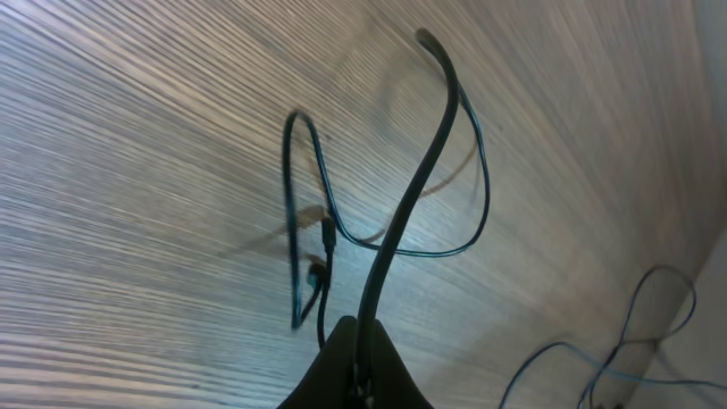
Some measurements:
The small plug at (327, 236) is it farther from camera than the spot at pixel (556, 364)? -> Nope
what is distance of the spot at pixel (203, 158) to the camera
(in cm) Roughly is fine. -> Roughly 18 cm
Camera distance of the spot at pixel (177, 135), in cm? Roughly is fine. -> Roughly 17 cm
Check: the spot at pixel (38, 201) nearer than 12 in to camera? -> Yep
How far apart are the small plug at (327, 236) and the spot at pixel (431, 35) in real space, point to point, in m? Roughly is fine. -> Roughly 0.14 m
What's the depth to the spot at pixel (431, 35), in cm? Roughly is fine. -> Roughly 23 cm
